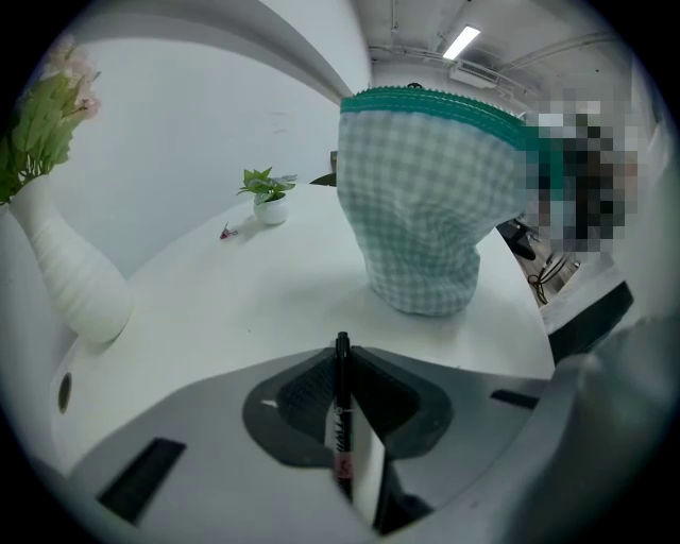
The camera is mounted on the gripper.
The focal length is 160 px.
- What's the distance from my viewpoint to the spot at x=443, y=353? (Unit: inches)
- 4.2 inches.
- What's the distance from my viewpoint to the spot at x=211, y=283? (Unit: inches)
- 6.2 inches.
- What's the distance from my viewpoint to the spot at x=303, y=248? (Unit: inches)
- 8.1 inches.
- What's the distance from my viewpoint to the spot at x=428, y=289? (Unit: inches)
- 4.8 inches.
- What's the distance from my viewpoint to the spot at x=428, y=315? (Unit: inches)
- 5.1 inches.
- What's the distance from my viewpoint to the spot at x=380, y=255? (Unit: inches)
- 4.8 inches.
